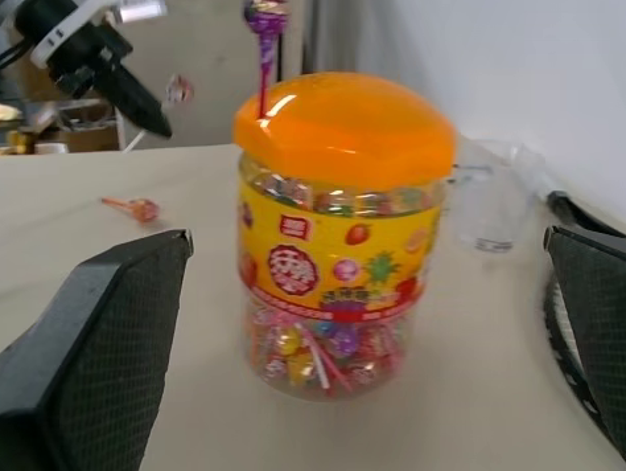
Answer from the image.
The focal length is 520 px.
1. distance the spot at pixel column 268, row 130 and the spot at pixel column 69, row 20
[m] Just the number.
0.213
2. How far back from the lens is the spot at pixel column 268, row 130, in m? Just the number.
0.280
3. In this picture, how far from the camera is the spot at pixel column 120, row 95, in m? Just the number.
0.415
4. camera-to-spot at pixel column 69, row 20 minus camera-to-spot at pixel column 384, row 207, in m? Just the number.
0.104
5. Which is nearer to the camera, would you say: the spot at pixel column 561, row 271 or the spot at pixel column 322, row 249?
spot at pixel column 561, row 271
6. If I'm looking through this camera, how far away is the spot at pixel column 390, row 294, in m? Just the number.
0.314
